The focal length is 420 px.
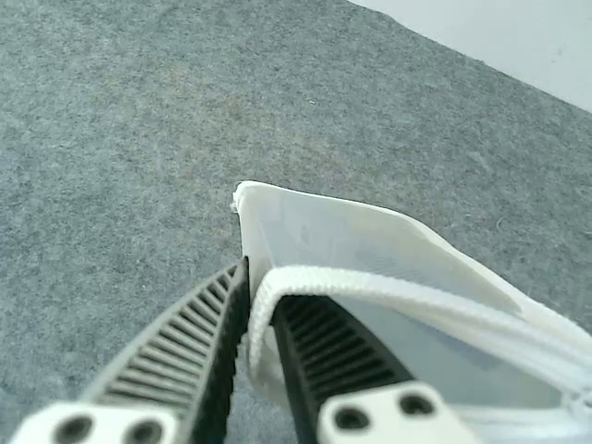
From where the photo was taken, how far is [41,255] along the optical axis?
325mm

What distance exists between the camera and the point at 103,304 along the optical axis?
31.3cm

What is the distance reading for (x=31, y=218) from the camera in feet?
1.107

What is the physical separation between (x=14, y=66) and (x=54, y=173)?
0.133 meters

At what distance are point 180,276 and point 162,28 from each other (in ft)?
0.976

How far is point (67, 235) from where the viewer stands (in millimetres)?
338

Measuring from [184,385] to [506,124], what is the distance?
513 millimetres

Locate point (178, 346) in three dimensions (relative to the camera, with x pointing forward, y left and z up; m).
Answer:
(0.098, 0.028, -0.028)

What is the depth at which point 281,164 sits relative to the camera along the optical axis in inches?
16.24

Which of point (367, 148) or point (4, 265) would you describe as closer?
point (4, 265)

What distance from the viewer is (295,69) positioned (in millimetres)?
475

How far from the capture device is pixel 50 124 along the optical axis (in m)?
0.388

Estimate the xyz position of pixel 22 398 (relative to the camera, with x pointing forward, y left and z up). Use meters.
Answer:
(0.271, 0.179, -0.110)

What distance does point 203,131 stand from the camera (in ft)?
1.363

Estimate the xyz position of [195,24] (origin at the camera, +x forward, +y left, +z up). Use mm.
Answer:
(476, 115, 232)

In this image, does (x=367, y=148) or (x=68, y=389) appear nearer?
(x=68, y=389)

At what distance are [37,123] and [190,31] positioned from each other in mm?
192

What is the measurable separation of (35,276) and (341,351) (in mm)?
302

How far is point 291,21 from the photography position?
1.662ft

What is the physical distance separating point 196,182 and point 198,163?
0.022 meters
